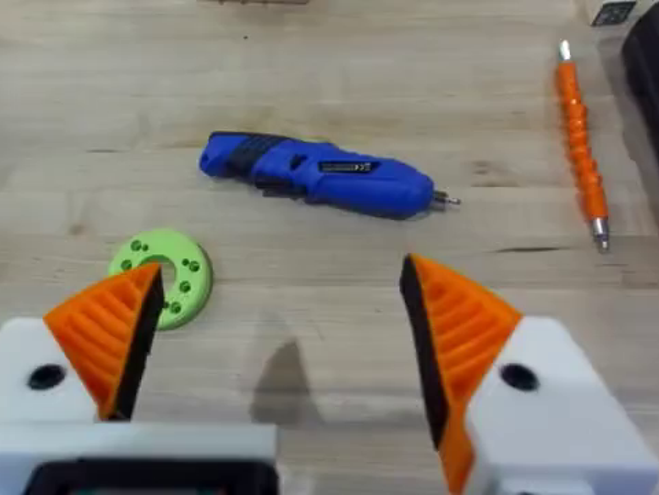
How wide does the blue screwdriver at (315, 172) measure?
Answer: 48 millimetres
